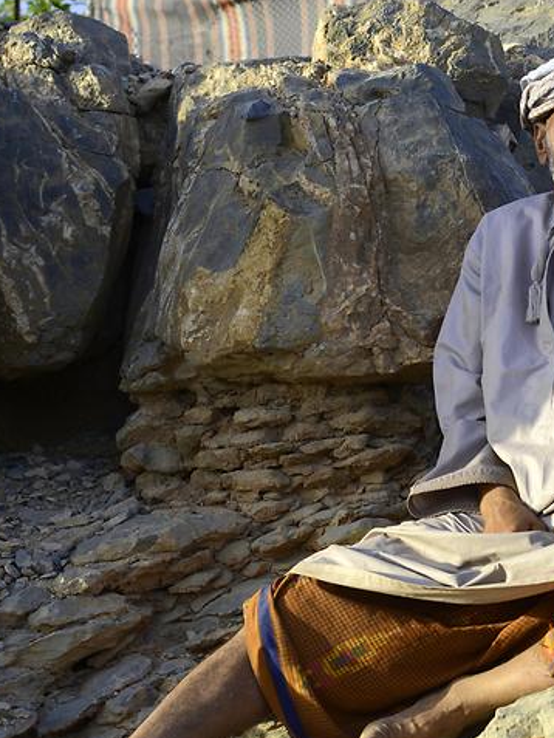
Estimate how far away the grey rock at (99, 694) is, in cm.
332.0
